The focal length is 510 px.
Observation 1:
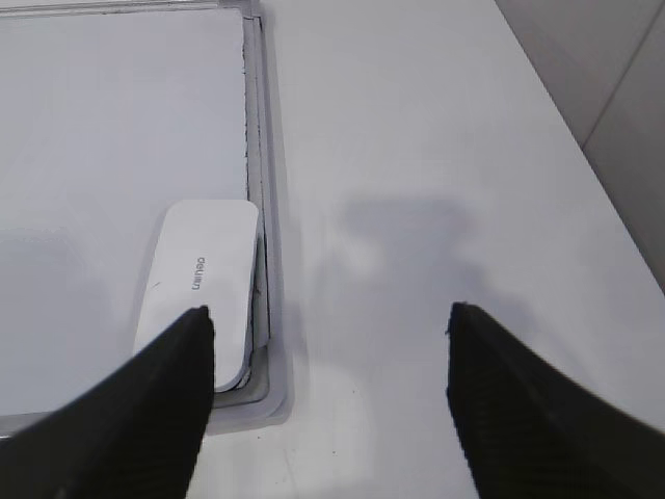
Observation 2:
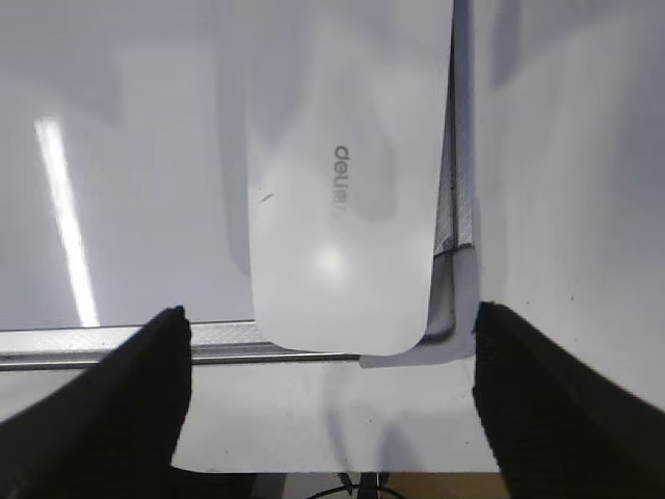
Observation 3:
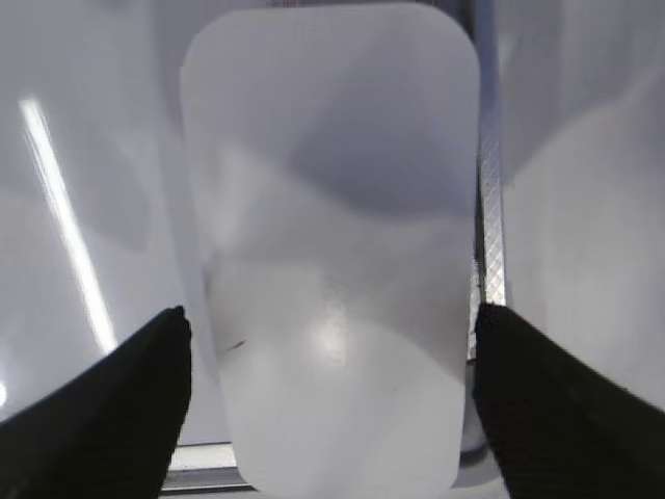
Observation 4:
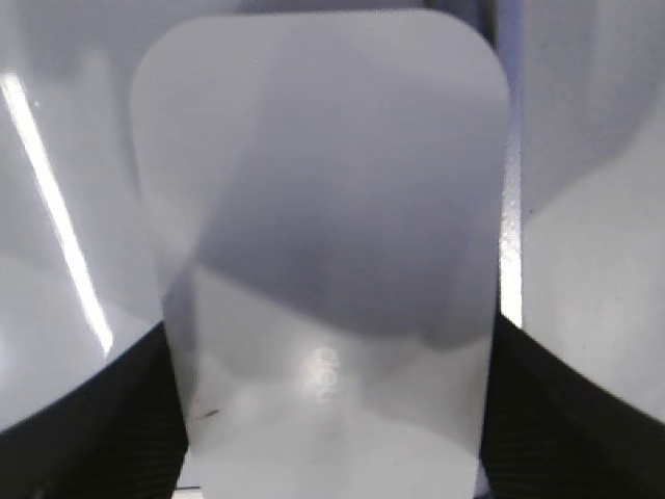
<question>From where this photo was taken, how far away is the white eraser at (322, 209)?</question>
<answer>roughly 0.088 m</answer>
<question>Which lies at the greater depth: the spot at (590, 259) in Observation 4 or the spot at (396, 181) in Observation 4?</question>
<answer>the spot at (590, 259) in Observation 4</answer>
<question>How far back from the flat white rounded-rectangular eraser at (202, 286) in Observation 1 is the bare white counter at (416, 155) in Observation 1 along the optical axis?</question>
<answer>roughly 0.121 m</answer>
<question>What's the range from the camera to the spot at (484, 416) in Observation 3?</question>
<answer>roughly 0.112 m</answer>
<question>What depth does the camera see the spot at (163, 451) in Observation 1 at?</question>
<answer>roughly 0.089 m</answer>
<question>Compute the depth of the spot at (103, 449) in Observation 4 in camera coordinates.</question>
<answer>roughly 0.074 m</answer>
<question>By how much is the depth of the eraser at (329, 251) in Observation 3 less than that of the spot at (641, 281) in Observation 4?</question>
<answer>0.020 m</answer>
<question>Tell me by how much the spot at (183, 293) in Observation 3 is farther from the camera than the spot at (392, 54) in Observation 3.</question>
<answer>roughly 0.055 m</answer>
